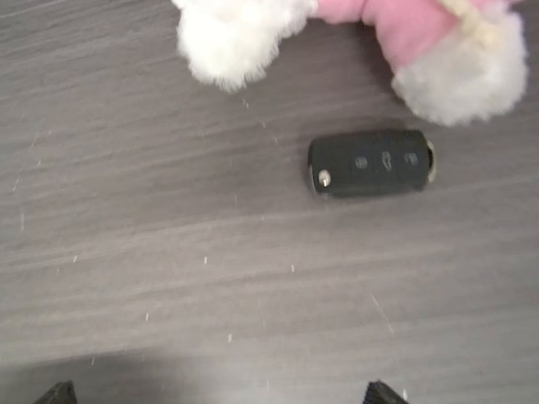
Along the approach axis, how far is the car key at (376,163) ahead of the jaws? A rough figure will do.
approx. 0.11 meters
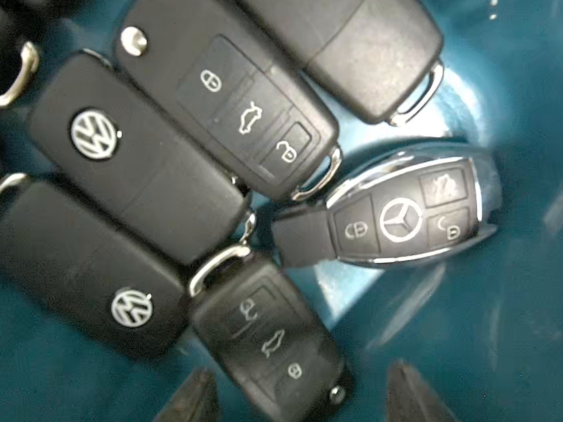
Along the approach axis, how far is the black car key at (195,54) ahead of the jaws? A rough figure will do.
approx. 0.03 meters
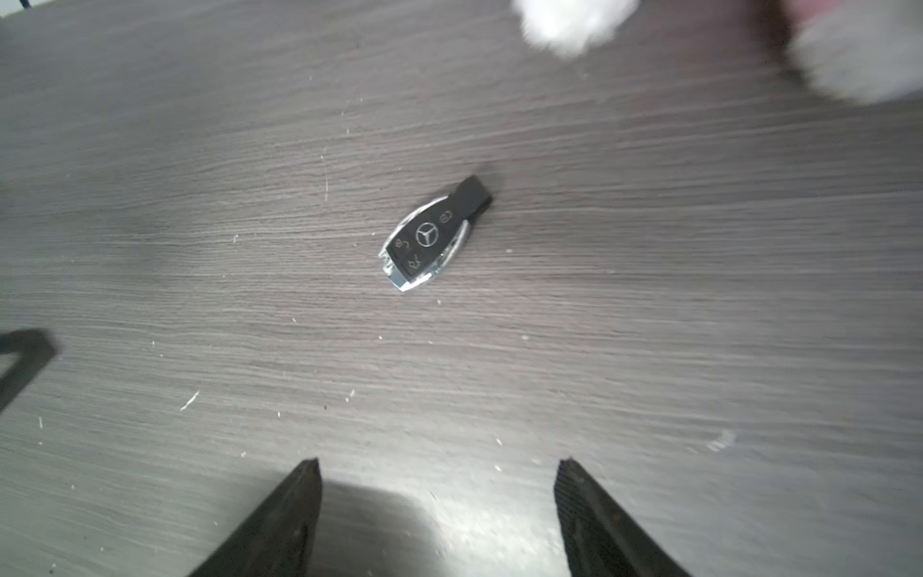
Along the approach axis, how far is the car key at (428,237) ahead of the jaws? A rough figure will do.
approx. 0.12 meters
